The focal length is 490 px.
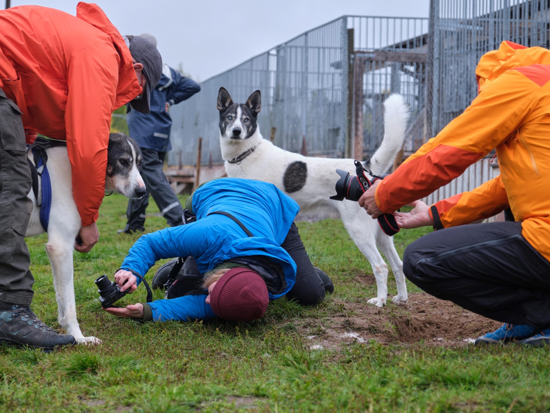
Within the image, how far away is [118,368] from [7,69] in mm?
1484

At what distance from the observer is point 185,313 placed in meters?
2.99

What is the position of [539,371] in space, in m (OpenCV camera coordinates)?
(1.04, 0.65, 1.96)

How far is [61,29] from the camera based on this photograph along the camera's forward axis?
243cm

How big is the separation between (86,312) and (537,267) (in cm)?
266

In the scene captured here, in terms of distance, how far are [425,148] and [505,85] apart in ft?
1.41

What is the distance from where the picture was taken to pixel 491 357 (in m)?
2.10

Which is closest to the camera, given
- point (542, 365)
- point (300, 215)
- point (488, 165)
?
point (542, 365)

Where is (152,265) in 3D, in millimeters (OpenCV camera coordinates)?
(-685, 327, 2741)

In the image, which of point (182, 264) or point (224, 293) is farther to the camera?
point (182, 264)

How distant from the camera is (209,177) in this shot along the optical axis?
14727 millimetres

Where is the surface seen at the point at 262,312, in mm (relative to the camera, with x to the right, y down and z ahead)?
(-71, 596, 2765)

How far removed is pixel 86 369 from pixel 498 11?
25.5 feet

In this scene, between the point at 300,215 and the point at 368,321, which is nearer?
the point at 368,321

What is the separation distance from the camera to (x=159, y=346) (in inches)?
98.9

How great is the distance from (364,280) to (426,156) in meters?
2.60

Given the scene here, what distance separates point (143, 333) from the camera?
2.76 meters

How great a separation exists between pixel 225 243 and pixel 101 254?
3.07 metres

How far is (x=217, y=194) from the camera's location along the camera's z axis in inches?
134

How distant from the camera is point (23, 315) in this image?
237 centimetres

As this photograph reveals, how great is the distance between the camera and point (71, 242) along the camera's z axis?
259 centimetres

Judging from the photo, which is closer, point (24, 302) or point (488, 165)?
point (24, 302)

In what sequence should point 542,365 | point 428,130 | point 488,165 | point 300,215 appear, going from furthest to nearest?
point 428,130, point 488,165, point 300,215, point 542,365
